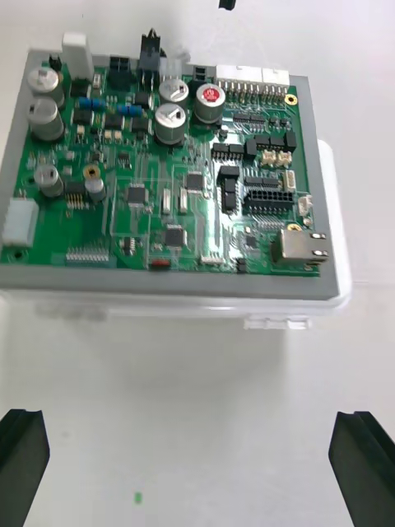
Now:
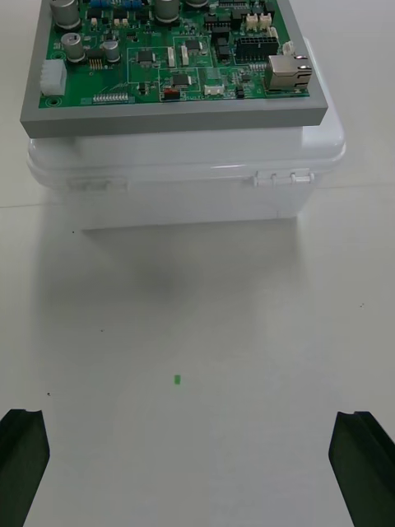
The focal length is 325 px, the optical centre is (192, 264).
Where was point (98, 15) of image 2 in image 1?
[86, 119]
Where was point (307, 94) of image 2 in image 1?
[318, 273]
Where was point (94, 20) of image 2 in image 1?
[80, 128]
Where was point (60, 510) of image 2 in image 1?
out of view
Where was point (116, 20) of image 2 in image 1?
[107, 132]
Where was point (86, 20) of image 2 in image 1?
[72, 125]
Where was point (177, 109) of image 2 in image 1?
[165, 282]
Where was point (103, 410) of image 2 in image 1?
out of view
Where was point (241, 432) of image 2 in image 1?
out of view
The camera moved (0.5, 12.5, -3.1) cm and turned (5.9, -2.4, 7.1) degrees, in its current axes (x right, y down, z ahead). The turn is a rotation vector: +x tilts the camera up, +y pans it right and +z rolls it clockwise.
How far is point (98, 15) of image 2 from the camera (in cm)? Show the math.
Same point in image 1: (86, 119)
Lens distortion: too large to triangulate
Depth ≈ 23.3 cm
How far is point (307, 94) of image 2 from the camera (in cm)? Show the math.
Same point in image 1: (318, 273)
Lens distortion: small
Without the rotation = (318, 273) rotated by (-5.9, 2.4, -7.1) degrees = (337, 290)
Shift in y = 290 - 94 = 196 px
Pixels from centre = 290 - 264 = 26 px
Depth = (focal length * move down - pixels from centre * move ahead) / shift = (325 * 12.5 - 26 * (-3.1)) / 196 = (4062.5 - (-80.6)) / 196 = 4143.1 / 196 = 21.1 cm
